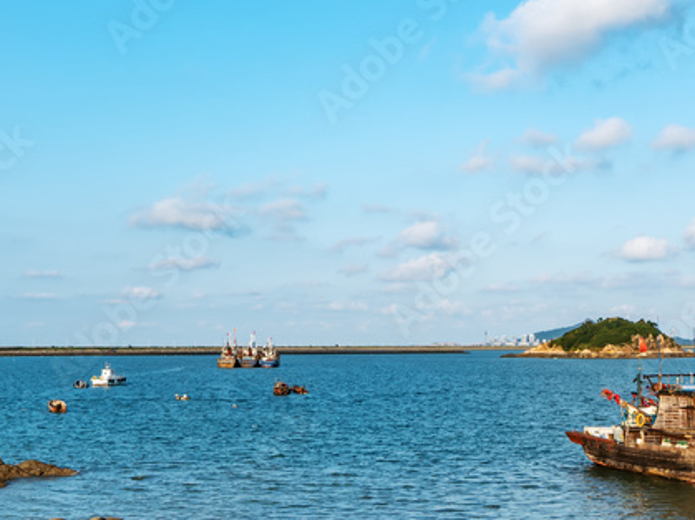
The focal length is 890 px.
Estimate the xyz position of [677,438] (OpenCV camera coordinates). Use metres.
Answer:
(17.92, 9.84, 49.56)

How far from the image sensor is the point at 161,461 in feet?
177

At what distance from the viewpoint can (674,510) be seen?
132 feet

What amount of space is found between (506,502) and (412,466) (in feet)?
40.5

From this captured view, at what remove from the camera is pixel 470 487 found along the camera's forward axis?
45437mm

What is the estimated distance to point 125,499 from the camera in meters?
40.5

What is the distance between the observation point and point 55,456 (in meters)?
56.9

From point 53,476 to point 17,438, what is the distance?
22.5 metres

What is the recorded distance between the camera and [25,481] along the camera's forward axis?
1801 inches

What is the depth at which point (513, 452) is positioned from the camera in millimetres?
61251

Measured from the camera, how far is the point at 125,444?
207 feet

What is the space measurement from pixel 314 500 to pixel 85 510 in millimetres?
10147

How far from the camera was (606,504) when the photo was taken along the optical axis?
4159 centimetres

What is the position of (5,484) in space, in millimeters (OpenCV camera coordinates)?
(-17482, 11532, 44369)

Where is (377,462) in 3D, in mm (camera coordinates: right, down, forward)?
(1735, 12490, 54311)
